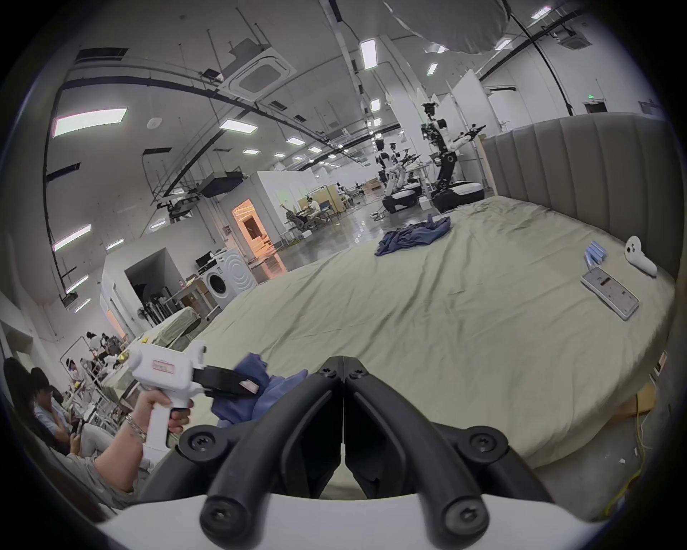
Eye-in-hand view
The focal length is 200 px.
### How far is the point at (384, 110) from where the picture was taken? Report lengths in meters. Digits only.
6.06

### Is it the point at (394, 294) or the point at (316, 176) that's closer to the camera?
point at (394, 294)

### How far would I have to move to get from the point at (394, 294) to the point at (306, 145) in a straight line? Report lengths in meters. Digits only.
8.47

